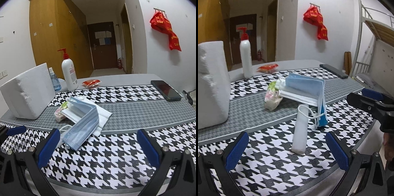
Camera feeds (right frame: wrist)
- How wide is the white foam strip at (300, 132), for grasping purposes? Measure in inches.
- It's about 0.9 in across.
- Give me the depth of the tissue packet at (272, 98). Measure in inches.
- About 7.4 in.
